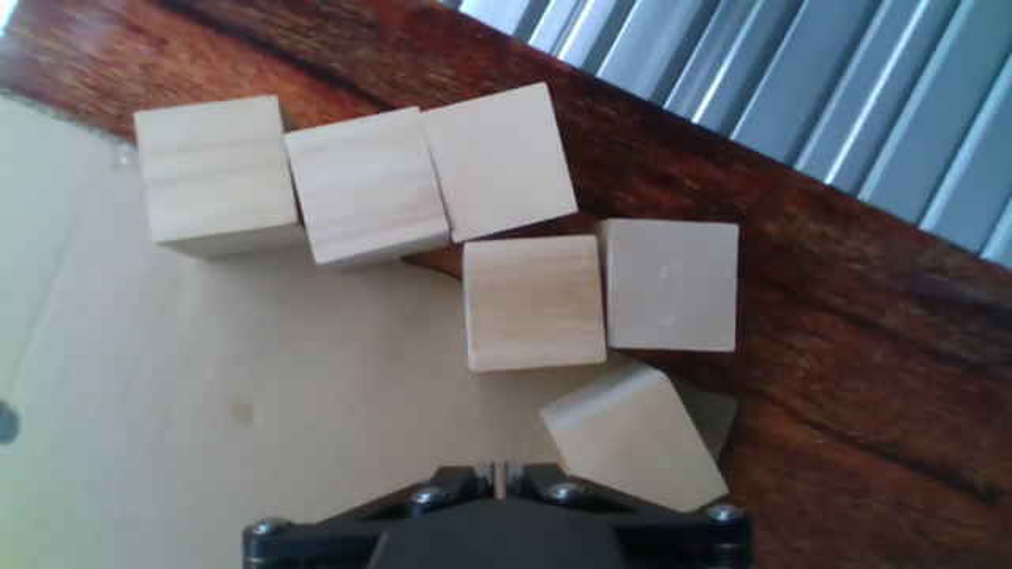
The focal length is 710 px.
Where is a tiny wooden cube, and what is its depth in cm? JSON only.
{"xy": [532, 277], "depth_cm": 32.0}
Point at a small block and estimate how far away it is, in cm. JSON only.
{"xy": [494, 133], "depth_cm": 32.0}
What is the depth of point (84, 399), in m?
0.37
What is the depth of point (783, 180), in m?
0.39
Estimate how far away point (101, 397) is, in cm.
36.7
